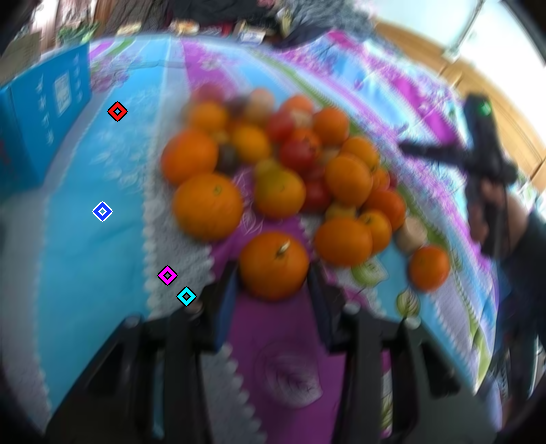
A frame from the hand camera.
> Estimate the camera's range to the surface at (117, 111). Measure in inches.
It's 6.3in away.
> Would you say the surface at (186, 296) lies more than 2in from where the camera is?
Yes.
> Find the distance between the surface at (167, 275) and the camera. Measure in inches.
3.9in, roughly.
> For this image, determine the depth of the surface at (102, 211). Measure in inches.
Somewhere near 3.9in.
